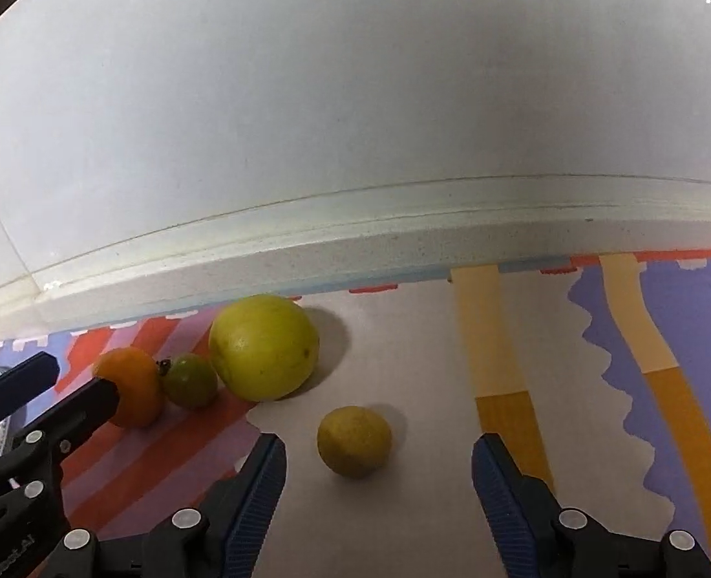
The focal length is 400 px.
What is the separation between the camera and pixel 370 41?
15.4cm

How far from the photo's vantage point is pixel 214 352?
0.168 meters

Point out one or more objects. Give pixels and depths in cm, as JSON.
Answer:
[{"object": "small yellow fruit", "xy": [353, 441], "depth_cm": 13.6}]

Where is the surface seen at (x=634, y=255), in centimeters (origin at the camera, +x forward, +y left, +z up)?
(19.1, -16.1, 2.4)

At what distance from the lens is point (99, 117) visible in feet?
0.562

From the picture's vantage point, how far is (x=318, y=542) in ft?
0.411

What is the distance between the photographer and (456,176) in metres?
0.194

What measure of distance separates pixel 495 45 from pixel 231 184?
0.486ft

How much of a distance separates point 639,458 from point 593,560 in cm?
9.8

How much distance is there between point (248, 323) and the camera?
6.37 inches

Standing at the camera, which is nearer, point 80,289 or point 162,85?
point 162,85

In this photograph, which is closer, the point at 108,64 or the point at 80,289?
the point at 108,64

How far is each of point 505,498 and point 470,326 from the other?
117mm

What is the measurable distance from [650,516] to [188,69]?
0.277 metres

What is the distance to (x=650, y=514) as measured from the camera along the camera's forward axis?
101 mm

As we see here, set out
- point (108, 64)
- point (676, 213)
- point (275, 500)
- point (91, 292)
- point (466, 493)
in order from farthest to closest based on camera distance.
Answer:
point (91, 292)
point (676, 213)
point (108, 64)
point (466, 493)
point (275, 500)

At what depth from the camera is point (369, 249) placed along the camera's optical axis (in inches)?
8.12

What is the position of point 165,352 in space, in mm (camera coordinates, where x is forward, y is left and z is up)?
(218, 114, -35)
